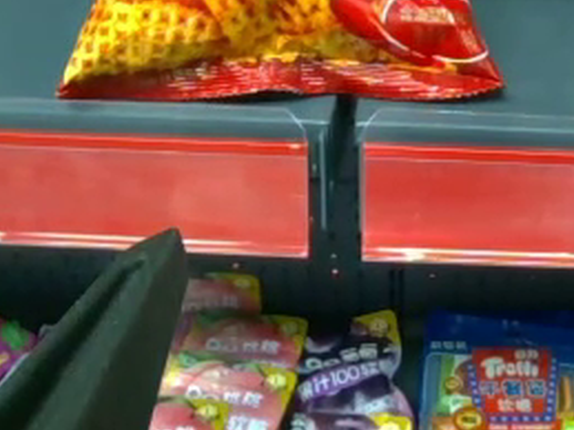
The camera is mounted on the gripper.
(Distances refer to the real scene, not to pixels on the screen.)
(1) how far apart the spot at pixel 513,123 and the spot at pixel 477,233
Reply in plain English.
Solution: The distance is about 3.9 cm.
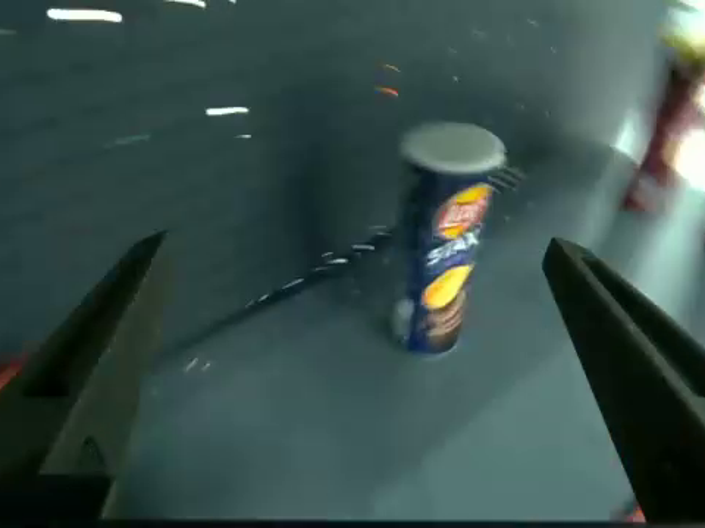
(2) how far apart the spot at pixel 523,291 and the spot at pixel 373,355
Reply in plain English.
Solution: The distance is about 19.0 cm.
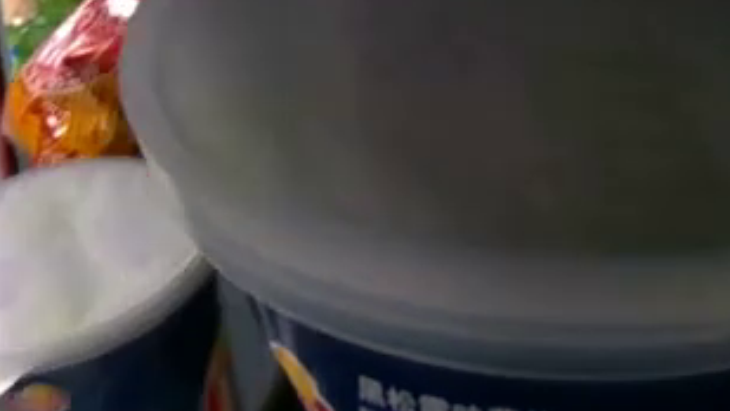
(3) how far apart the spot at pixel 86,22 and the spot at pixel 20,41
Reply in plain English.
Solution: The distance is about 16.4 cm.
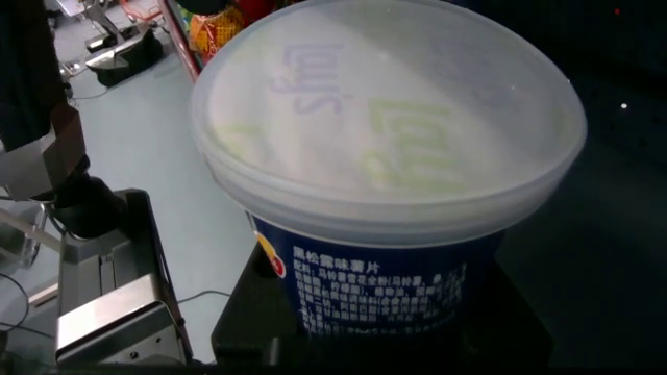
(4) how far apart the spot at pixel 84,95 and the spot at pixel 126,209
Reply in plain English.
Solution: The distance is about 273.8 cm.
